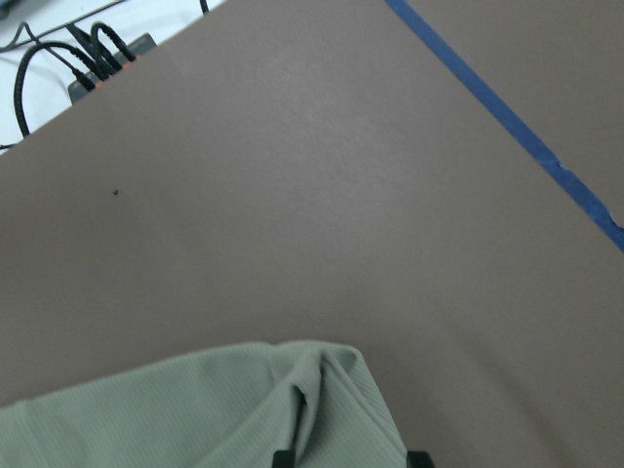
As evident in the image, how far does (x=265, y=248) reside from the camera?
26.0 centimetres

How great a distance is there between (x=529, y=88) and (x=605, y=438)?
0.187 meters

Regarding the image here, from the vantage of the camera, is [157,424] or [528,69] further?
[528,69]

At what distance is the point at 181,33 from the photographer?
312mm

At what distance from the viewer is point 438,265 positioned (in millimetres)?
242

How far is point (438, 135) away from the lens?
0.262m

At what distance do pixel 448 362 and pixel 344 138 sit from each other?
0.454 feet

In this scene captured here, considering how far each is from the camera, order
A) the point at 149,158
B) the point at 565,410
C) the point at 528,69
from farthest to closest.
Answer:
1. the point at 149,158
2. the point at 528,69
3. the point at 565,410

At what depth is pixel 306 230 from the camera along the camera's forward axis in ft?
0.849

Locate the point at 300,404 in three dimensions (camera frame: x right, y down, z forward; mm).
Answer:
(-6, 82, 216)

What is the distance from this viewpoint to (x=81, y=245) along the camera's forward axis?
280 mm

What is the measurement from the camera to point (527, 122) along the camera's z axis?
25.6 centimetres

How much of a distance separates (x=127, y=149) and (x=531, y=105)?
0.249 metres

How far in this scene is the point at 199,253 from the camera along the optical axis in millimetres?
265

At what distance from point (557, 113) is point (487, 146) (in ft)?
0.143

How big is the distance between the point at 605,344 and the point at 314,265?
0.493ft

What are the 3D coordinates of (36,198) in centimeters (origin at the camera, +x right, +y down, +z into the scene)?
(-18.1, -2.2, 29.4)

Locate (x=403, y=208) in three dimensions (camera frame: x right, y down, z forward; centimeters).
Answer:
(5.1, -1.4, 25.4)

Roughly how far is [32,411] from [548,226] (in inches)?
11.91

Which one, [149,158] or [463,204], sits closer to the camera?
[463,204]

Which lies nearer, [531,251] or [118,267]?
[531,251]

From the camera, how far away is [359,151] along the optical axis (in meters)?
0.267

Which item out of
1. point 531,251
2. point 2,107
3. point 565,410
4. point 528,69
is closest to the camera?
point 565,410
